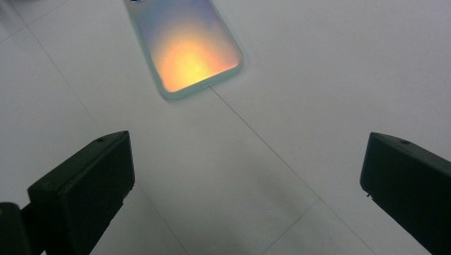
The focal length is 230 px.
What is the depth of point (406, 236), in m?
0.15
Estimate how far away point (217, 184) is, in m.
0.17
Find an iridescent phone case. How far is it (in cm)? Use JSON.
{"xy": [189, 47], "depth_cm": 20.9}
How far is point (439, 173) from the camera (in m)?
0.06
